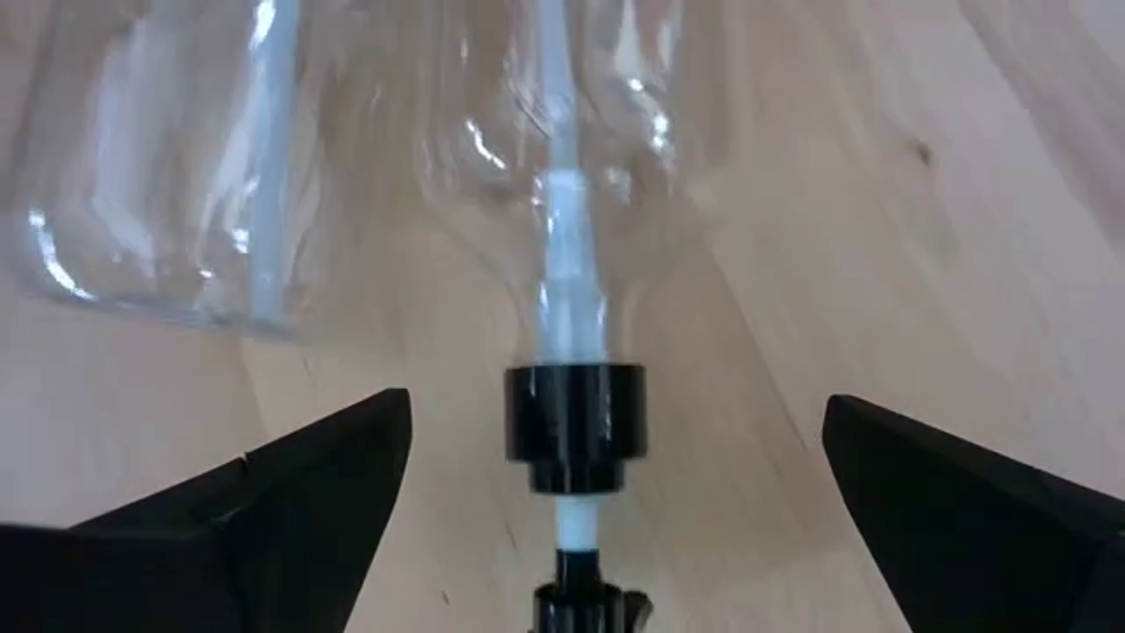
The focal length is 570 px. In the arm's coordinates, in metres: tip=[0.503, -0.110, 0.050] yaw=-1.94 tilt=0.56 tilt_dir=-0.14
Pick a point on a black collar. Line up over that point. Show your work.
Black collar: at (577, 424)
Where the gripper would land: (623, 422)
Gap right in the picture ≈ -0.010 m
Gap up in the picture ≈ 0.000 m
Picture right, in the arm's axes = (cos(yaw), sin(yaw)) = (cos(-1.94), sin(-1.94)) = (-0.361, -0.933)
Picture up, in the arm's axes = (-sin(yaw), cos(yaw)) = (0.933, -0.361)
Move = gap right × picture right + gap up × picture up = -0.010 × (-0.361, -0.933) + 0.000 × (0.933, -0.361) = (0.004, 0.009) m
Goal = tip + move = (0.503, -0.110) + (0.004, 0.009) = (0.507, -0.101) m
Length of the move = √(0.004² + 0.009²) = 0.010 m
Lined up to begin with (within 0.02 m)? 0.010 < 0.02, so yes
